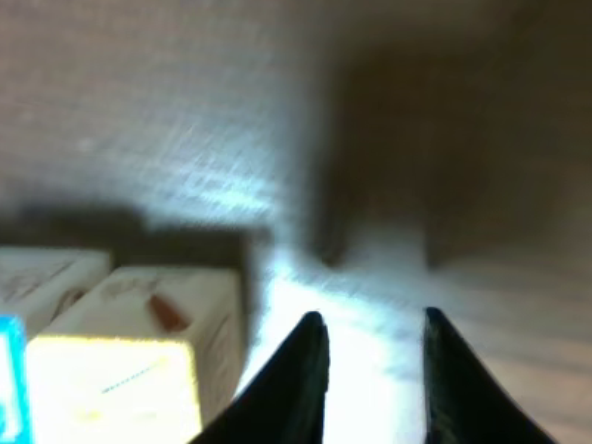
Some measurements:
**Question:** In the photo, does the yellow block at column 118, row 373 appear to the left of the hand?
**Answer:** Yes

